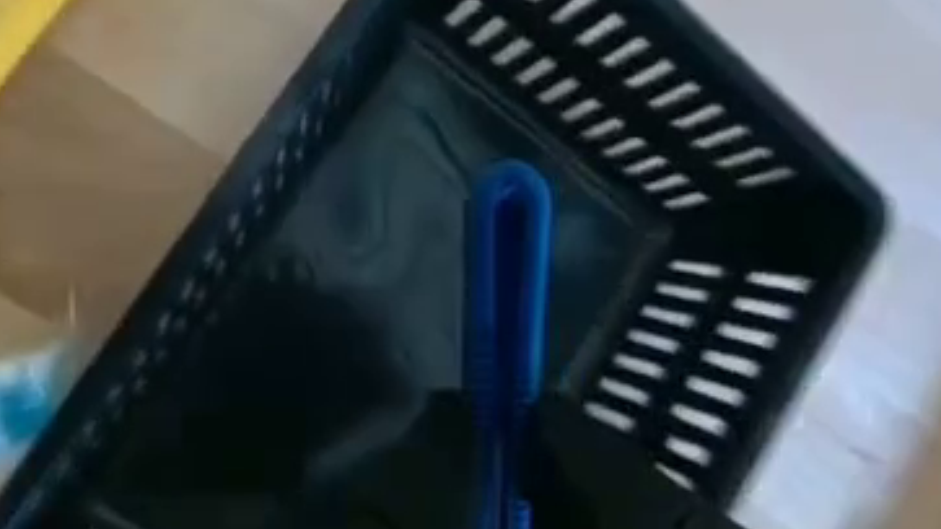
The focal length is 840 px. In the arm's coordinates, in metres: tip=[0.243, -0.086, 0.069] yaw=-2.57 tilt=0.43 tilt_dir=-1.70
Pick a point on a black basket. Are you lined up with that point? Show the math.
Black basket: at (690, 216)
Where the gripper would land: (370, 360)
Offset right in the image ≈ 0.075 m
Offset up in the image ≈ 0.032 m
Image right, in the arm's axes = (cos(yaw), sin(yaw)) = (cos(-2.57), sin(-2.57)) = (-0.841, -0.541)
Image up, in the arm's axes = (-sin(yaw), cos(yaw)) = (0.541, -0.841)
Move = offset right * image right + offset up * image up = 0.075 * (-0.841, -0.541) + 0.032 * (0.541, -0.841) = (-0.046, -0.067) m
New position = tip + move = (0.243, -0.086) + (-0.046, -0.067) = (0.197, -0.153) m
Distance to move = sqrt((-0.046)^2 + (-0.067)^2) = 0.081 m
Lined up (within 0.02 m)? 0.081 >= 0.02, so no
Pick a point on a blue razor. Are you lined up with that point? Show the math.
Blue razor: at (506, 320)
Where the gripper would land: (370, 360)
Offset right in the image ≈ -0.005 m (measured in the arm's xy plane; from this camera angle, the point appears right of the landing spot)
Offset up in the image ≈ 0.015 m
Image right, in the arm's axes = (cos(yaw), sin(yaw)) = (cos(-2.57), sin(-2.57)) = (-0.841, -0.541)
Image up, in the arm's axes = (-sin(yaw), cos(yaw)) = (0.541, -0.841)
Move = offset right * image right + offset up * image up = -0.005 * (-0.841, -0.541) + 0.015 * (0.541, -0.841) = (0.012, -0.010) m
New position = tip + move = (0.243, -0.086) + (0.012, -0.010) = (0.255, -0.096) m
Distance to move = sqrt(0.012^2 + (-0.010)^2) = 0.016 m
Lined up (within 0.02 m)? 0.016 < 0.02, so yes
